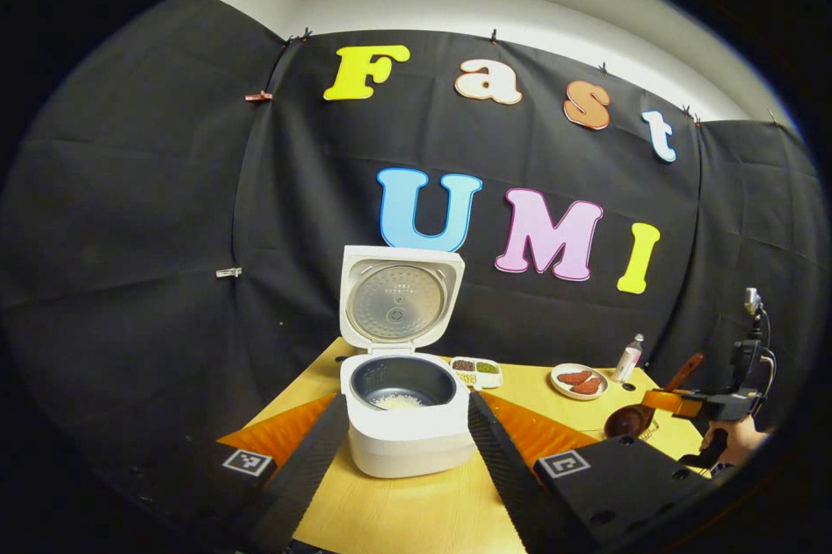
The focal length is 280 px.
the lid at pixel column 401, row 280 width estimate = 23.2 centimeters
